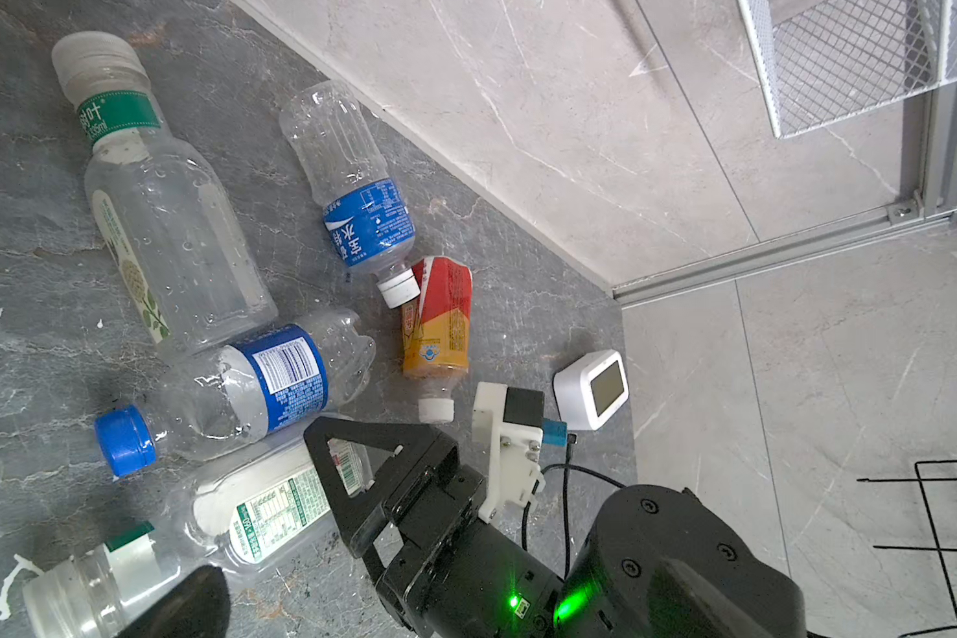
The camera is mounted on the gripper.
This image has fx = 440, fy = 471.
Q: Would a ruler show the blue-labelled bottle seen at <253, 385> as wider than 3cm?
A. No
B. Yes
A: B.
